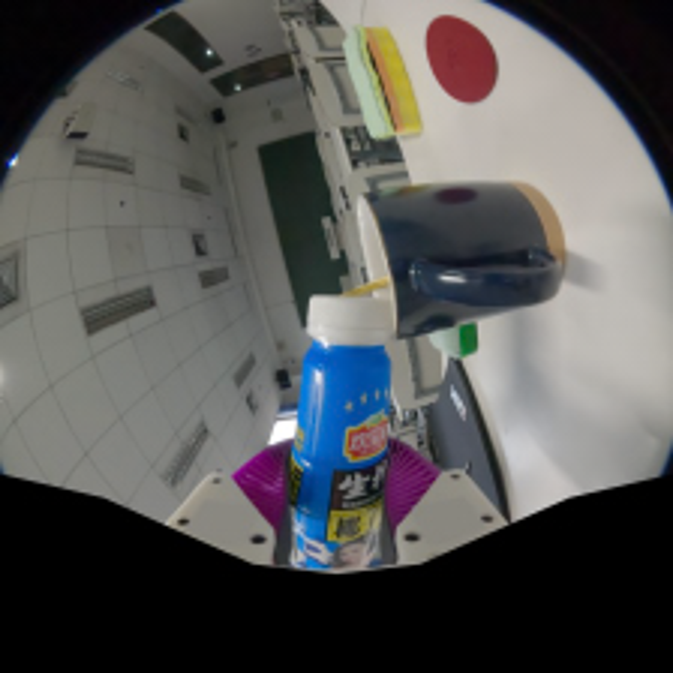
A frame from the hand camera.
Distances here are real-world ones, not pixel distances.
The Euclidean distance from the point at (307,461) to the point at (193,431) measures 3.4 m.
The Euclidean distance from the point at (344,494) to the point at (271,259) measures 5.9 m.
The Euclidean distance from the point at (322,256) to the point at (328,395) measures 5.5 m.
